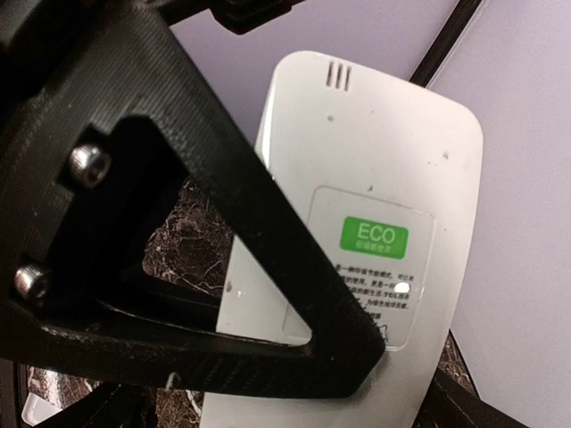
### Give me the side offset to the green sticker at column 368, row 236, measured from the fingertips. Use inches. Format: JSON Count left as positive.
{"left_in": -0.7}

